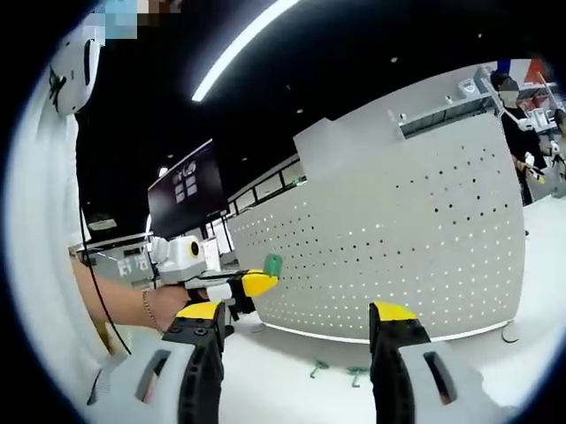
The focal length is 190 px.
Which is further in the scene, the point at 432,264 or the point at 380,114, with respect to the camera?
the point at 380,114

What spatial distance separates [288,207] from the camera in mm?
405

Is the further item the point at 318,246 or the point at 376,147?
the point at 376,147

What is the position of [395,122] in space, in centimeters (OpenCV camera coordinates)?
(119.0, -110.8, 174.9)

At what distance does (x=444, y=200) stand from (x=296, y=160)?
3855 millimetres

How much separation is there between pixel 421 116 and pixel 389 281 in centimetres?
223.4

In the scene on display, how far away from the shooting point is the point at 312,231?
0.375 metres

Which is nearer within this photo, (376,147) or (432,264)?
(432,264)

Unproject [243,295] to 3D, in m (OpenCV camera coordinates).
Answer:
(-0.066, 0.104, 0.227)

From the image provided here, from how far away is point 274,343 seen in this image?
1.412 ft

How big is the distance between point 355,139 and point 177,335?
3.038m

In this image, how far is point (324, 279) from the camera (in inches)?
14.74

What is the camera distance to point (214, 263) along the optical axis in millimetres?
816

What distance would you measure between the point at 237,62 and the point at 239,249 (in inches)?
86.83

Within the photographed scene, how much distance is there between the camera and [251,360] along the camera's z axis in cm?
35.9

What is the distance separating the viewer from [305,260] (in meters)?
0.397

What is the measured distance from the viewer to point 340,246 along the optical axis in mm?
340

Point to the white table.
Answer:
[283,384]
